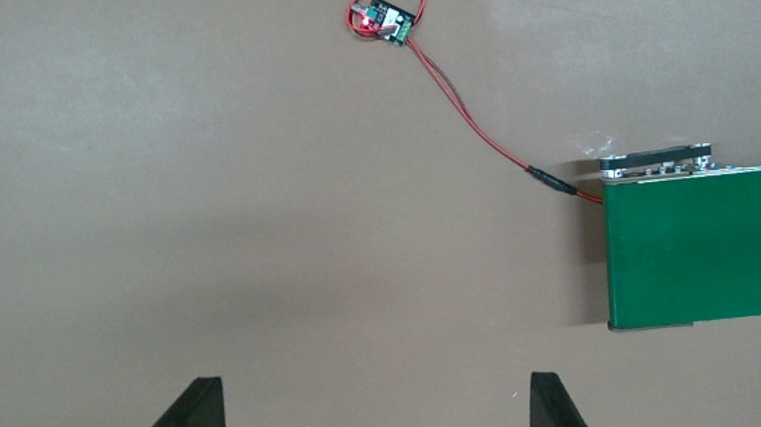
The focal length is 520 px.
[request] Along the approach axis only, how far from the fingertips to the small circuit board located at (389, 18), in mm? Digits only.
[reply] 393
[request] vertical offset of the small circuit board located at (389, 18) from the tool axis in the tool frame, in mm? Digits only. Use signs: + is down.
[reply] -207
